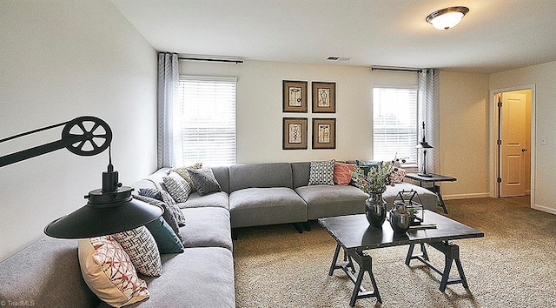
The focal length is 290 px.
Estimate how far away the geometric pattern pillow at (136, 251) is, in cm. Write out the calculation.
Edge pixels: (127, 230), (160, 276)
True size: about 30.6 cm
Size in the image = sqrt((160 - 127)^2 + (276 - 230)^2) = 57 px
Distance = focal length * true size / size in the image = 290 * 30.6 / 57 = 155.7 cm
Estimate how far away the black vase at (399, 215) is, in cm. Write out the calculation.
Edge pixels: (399, 201), (399, 233)
True size: about 24.5 cm
Size in the image = 233 - 201 = 32 px
Distance = focal length * true size / size in the image = 290 * 24.5 / 32 = 222.0 cm
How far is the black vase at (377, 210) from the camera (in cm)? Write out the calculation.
Edge pixels: (376, 192), (376, 228)
True size: about 29.0 cm
Size in the image = 228 - 192 = 36 px
Distance = focal length * true size / size in the image = 290 * 29.0 / 36 = 233.6 cm
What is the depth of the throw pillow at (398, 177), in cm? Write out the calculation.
Edge pixels: (394, 168), (394, 185)
True size: about 25.4 cm
Size in the image = 185 - 168 = 17 px
Distance = focal length * true size / size in the image = 290 * 25.4 / 17 = 433.3 cm
